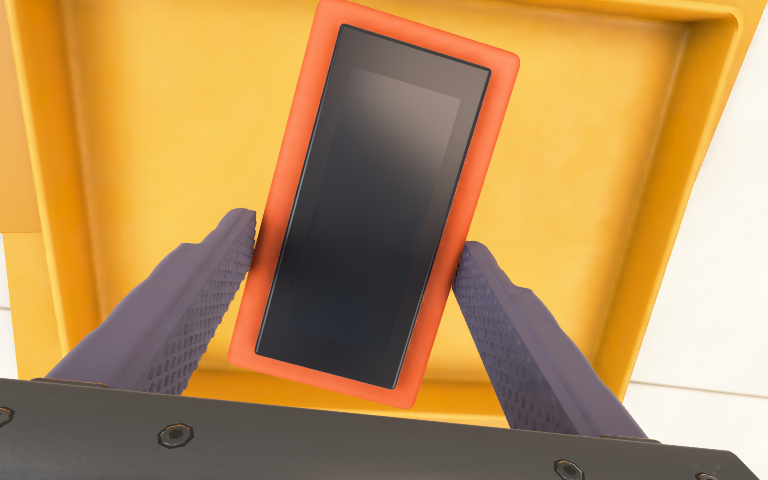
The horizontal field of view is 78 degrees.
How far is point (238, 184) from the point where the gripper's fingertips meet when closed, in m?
0.251

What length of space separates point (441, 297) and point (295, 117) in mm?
96

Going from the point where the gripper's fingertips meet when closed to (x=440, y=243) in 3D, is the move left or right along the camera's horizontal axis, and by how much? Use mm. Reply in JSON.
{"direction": "right", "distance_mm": 35}

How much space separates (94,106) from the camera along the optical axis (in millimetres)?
393

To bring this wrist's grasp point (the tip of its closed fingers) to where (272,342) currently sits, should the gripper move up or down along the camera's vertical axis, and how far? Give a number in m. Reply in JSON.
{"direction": "down", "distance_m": 0.038}

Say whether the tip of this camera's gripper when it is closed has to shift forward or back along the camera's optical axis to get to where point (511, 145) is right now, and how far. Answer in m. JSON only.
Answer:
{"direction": "forward", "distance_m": 0.214}

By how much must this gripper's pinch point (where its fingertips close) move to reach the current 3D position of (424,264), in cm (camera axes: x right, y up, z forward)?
(2.8, -0.5, -1.4)

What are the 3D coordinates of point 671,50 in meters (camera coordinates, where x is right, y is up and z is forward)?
(0.244, 0.161, 0.401)

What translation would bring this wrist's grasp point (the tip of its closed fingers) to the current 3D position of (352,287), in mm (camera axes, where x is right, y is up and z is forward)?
(-1, -15, -14)

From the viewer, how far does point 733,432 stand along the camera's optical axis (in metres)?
0.566

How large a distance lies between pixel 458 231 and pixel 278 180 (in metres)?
0.077

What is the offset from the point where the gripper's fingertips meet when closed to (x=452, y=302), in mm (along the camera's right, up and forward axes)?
(80, -58, 266)

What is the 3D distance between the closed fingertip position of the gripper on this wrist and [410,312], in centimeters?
3.6

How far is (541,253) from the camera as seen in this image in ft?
1.511

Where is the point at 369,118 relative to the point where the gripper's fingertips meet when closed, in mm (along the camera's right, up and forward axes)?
(6, 52, -23)

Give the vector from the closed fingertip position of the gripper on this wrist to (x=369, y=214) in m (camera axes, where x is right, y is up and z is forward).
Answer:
(0.006, 0.015, -0.018)

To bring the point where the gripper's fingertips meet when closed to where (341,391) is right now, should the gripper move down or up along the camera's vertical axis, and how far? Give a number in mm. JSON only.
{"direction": "down", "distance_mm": 62}

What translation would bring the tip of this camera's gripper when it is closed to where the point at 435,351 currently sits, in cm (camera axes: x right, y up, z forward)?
(6.5, -11.2, 28.6)

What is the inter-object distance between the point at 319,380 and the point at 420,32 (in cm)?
15.0

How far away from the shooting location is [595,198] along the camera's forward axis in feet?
1.456
